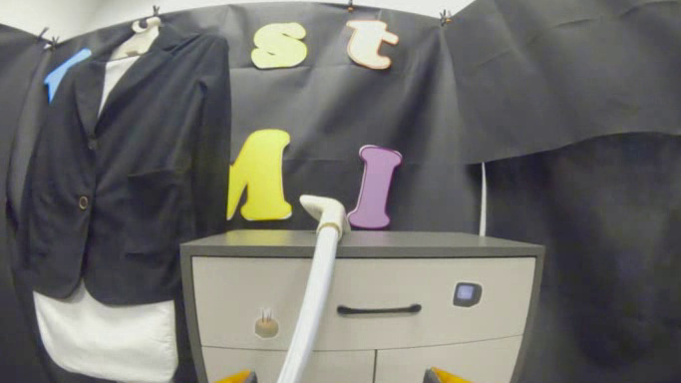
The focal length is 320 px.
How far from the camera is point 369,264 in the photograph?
41.7 cm

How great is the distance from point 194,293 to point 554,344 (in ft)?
3.096

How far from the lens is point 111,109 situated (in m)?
0.491

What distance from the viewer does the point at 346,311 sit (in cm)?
40.1

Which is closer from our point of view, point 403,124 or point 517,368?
point 517,368

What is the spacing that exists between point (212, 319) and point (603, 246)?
0.871m

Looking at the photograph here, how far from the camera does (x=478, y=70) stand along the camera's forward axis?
103.7cm

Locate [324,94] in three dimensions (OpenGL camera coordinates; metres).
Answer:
(-0.057, 0.411, -1.123)

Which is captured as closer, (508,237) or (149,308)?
(149,308)

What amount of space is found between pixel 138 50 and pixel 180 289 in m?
0.644

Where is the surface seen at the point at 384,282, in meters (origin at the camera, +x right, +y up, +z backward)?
(0.060, -0.140, -0.416)

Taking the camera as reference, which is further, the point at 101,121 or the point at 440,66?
the point at 440,66

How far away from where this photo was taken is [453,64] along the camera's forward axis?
3.969ft

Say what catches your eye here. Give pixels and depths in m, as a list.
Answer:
- grey cabinet (363, 355): 0.400 m
- white garment steamer hose (305, 325): 0.296 m
- dark blazer (126, 177): 0.471 m

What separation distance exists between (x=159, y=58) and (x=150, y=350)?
26.13 inches

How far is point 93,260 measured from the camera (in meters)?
0.420

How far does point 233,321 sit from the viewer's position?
39.3 cm

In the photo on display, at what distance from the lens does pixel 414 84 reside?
118.3 cm
